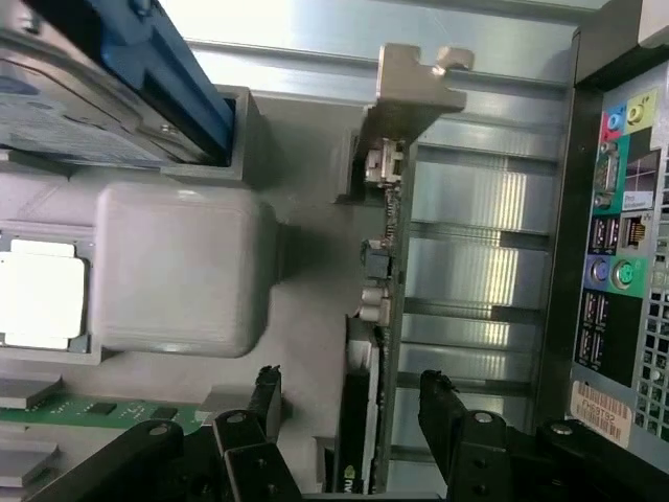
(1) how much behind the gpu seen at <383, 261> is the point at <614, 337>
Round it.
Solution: 4 cm.
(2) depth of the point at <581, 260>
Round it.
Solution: 20 cm.
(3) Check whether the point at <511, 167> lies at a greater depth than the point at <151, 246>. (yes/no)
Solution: Yes.
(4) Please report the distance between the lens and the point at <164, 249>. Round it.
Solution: 7 cm.
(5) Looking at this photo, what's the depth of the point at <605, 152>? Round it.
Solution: 19 cm.
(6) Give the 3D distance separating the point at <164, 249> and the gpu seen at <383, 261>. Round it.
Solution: 8 cm.
